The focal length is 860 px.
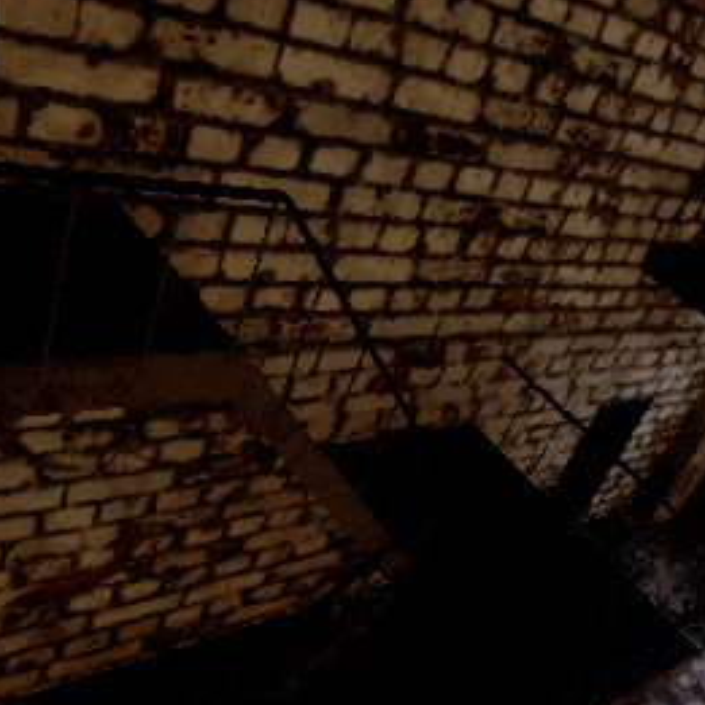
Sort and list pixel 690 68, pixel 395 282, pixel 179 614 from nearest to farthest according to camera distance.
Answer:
pixel 395 282, pixel 690 68, pixel 179 614

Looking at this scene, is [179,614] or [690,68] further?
[179,614]

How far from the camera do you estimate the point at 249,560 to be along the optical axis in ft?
25.2

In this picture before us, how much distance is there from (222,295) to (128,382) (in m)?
2.00

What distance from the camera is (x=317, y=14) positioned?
497 centimetres

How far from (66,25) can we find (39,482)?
2.89 metres

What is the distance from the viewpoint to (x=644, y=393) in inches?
404

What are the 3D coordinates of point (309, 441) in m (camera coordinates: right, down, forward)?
(-0.22, 0.50, 4.76)

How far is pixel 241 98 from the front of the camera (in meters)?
5.02

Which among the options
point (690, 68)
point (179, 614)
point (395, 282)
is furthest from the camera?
point (179, 614)

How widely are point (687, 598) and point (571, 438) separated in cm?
307

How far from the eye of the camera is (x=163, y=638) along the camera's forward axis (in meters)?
7.65

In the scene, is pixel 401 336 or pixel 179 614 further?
pixel 179 614

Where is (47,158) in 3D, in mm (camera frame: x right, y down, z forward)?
(-1499, -951, 4639)

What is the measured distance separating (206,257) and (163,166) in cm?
70

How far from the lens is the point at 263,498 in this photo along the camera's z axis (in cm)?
726

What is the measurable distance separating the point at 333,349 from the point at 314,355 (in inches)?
6.5

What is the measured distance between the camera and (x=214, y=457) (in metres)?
6.64

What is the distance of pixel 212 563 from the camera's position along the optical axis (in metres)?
7.39

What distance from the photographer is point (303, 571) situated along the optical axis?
828cm

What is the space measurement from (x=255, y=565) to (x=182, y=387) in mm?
4145

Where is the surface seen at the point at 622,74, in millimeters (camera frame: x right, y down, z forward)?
(2103, -2130, 6629)
